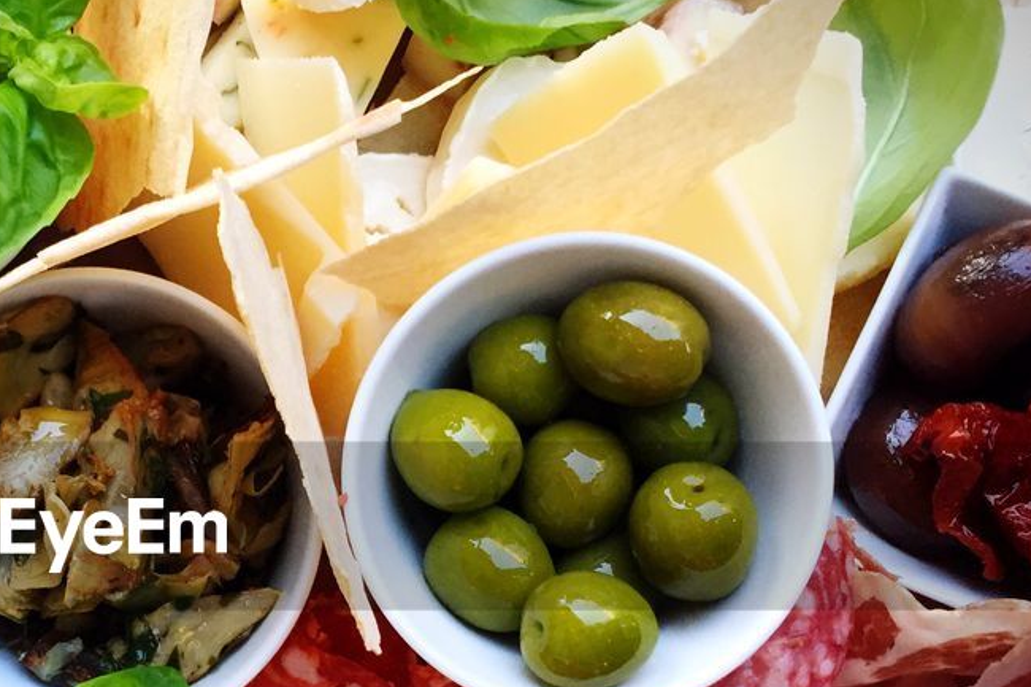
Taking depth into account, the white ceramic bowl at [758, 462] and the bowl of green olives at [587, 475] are 3.4 cm apart.
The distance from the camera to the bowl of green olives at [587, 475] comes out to 39.3 cm.
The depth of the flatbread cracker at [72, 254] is 39.2 cm.
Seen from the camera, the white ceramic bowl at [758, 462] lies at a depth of 40.0 cm.
